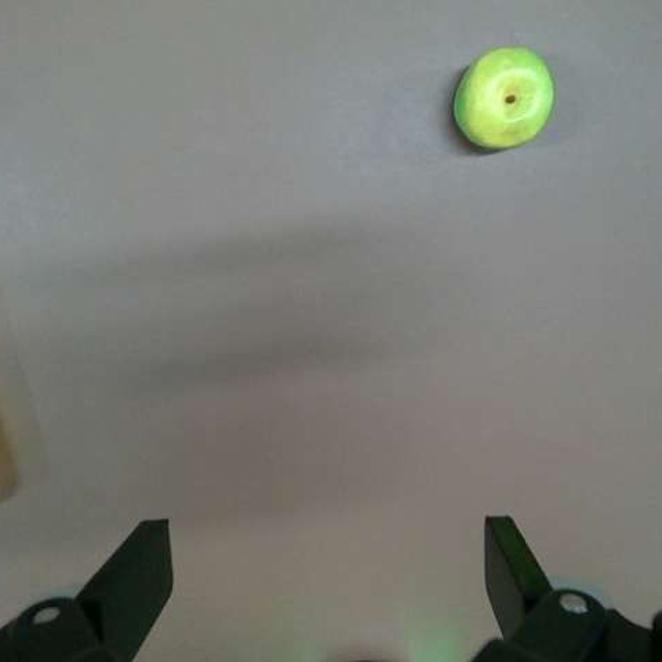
Does reaching the apple @ 505,97 mean moving the hand left or right? Right, no doubt.
if the hand moves 16in straight ahead, does it still fall short of the apple @ 505,97
True or false? False
How far above or below the gripper's pointing line does the apple @ 505,97 sit in the in-hand camera? Should be 8.6in up.
